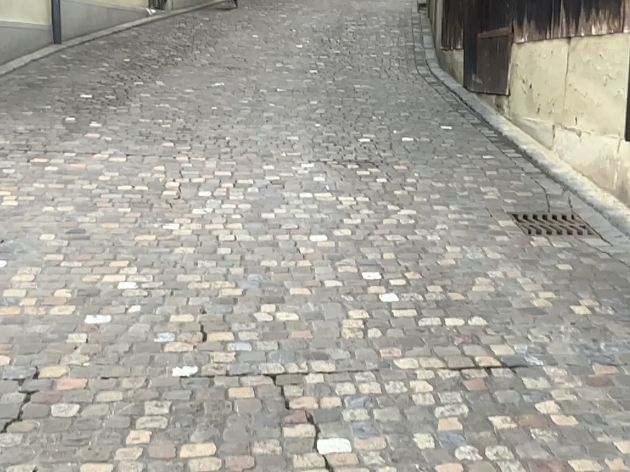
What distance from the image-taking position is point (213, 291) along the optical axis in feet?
14.3

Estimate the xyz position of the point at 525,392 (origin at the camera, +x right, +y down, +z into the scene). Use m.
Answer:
(0.71, 0.53, 3.40)

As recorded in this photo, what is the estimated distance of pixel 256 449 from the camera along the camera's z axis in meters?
2.99

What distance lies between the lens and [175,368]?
3.57 metres

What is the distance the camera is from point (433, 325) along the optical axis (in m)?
4.02

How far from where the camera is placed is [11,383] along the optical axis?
339 centimetres

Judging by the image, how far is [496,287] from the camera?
4.49 meters

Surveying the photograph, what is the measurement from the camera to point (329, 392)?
11.2ft

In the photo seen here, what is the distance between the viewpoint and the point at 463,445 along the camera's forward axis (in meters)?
3.03

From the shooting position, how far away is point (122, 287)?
440 cm
